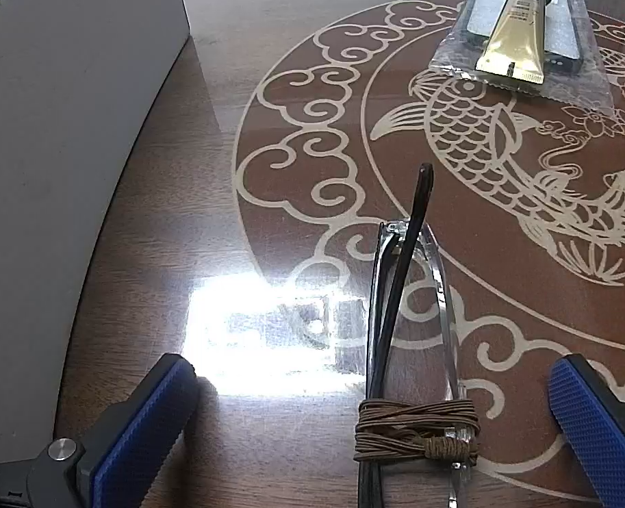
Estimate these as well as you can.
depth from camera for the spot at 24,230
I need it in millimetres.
Estimated at 111 mm.
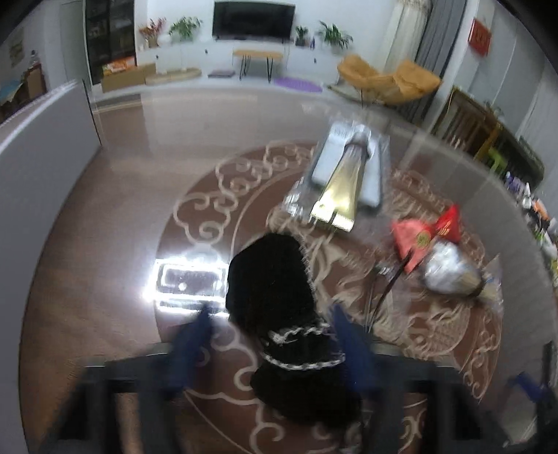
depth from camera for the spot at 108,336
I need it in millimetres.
Estimated at 90 mm.
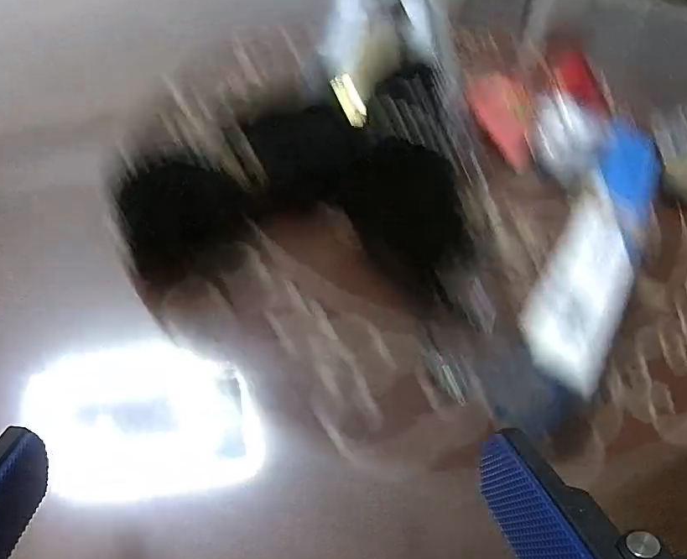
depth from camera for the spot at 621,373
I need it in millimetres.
Estimated at 205 mm.
